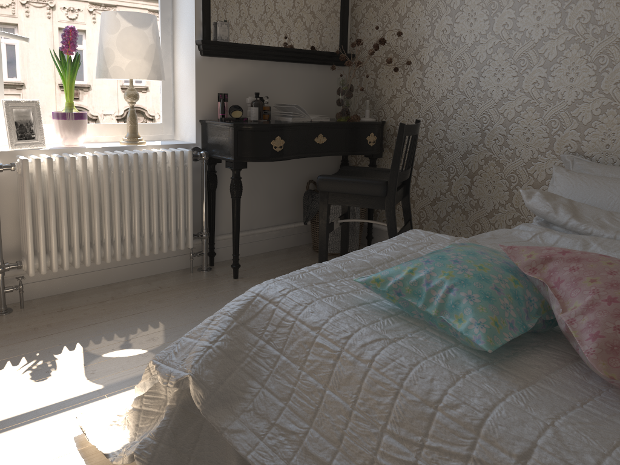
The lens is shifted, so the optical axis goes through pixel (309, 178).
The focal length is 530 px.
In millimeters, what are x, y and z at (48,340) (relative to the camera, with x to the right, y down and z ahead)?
(-1019, 631, 2084)

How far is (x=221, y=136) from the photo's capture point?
2759 mm

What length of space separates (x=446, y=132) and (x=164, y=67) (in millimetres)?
1622

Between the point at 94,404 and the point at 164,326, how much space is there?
58 cm

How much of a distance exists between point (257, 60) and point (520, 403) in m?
2.55

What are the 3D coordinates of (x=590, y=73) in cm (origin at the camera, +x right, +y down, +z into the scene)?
(125, -47, 238)

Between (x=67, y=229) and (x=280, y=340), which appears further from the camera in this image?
(x=67, y=229)

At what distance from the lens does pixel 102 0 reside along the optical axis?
2.75 m

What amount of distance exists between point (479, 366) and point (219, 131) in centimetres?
205

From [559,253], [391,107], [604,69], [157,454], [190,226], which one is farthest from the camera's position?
[391,107]

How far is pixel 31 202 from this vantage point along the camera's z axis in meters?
2.39

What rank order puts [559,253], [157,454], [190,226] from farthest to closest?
[190,226] > [157,454] > [559,253]

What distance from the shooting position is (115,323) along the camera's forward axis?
2251 millimetres

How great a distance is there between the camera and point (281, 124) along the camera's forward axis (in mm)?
2738

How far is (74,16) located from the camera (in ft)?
8.78

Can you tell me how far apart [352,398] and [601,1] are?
212 cm

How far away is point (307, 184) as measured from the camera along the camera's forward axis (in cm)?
339

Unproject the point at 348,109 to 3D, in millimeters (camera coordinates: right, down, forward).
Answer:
(233, -417, 3238)

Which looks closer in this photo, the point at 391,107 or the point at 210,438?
the point at 210,438

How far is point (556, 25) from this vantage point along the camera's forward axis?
2475mm

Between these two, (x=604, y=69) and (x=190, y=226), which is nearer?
(x=604, y=69)

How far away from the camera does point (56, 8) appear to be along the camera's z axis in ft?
8.59

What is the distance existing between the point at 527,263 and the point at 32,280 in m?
2.23
